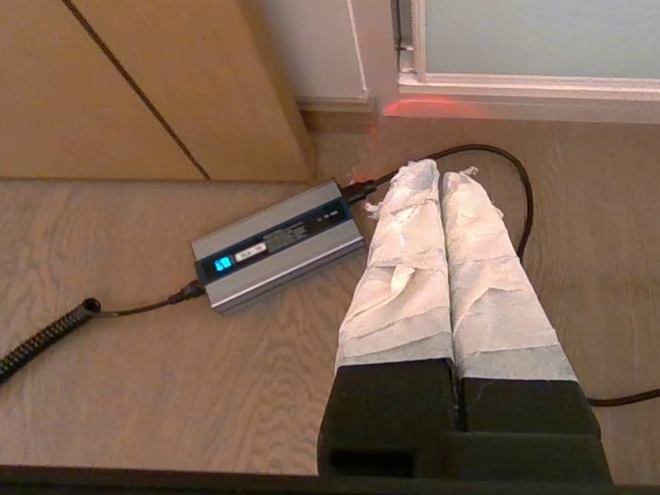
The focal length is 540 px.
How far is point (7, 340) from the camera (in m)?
0.78
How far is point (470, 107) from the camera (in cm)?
84.7
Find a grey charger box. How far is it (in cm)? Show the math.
Pixel: (285, 242)
Edge pixels: (201, 281), (351, 215)
Size in pixels = √((351 - 201)² + (281 - 215)²) = 164 px
Real size ≈ 22.2 cm
Distance from the camera = focal length × real size / size in pixels = 540 × 22.2 / 164 = 73.1 cm
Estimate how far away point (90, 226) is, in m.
0.84
